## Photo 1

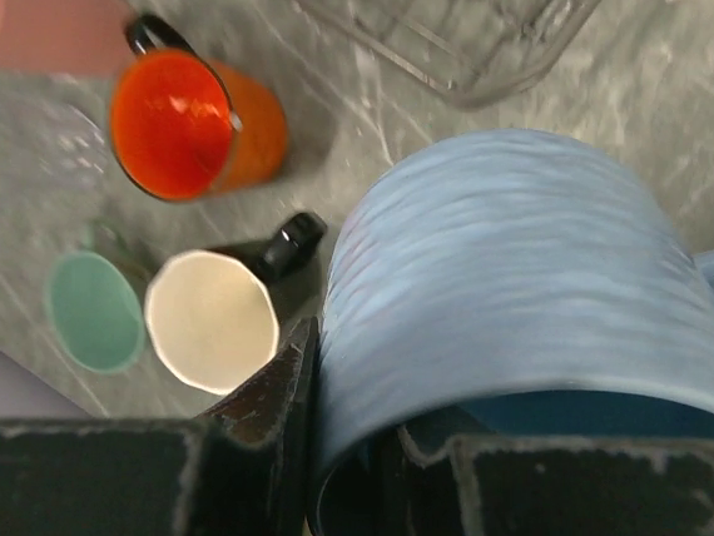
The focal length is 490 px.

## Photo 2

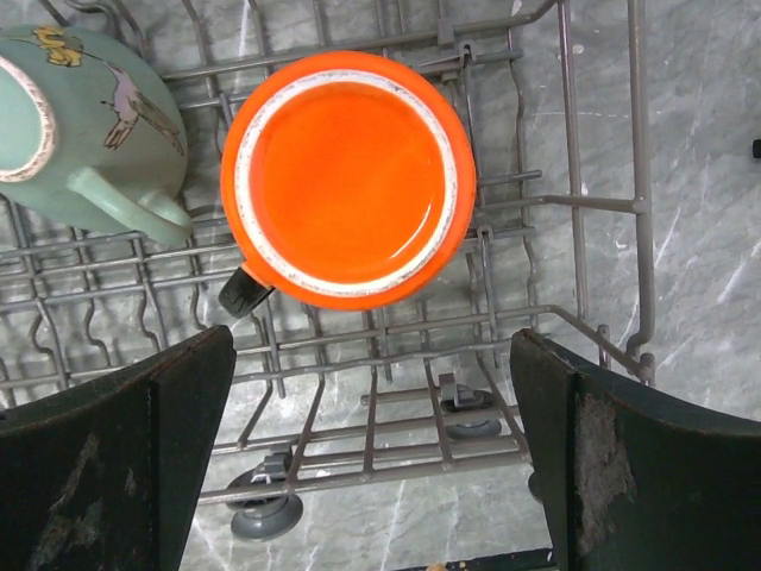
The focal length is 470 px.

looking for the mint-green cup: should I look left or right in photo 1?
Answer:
left
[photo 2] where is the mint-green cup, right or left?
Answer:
left
